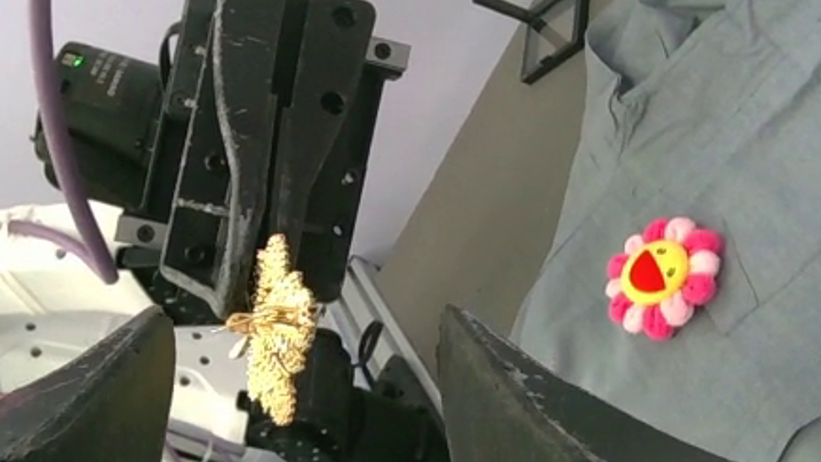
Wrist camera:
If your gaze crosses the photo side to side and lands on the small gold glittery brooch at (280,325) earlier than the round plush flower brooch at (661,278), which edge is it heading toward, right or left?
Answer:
right
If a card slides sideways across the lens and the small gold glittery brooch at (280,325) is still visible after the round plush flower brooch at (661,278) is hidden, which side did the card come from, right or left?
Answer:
right
